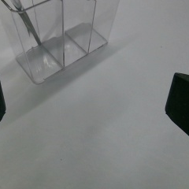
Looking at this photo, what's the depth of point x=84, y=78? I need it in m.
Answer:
0.223
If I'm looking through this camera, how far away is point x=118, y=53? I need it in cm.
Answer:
25.2
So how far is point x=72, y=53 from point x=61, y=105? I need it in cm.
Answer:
6.7
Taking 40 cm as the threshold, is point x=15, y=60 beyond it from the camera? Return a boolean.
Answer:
false
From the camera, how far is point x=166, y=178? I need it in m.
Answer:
0.176
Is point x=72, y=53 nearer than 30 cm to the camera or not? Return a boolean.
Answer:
true
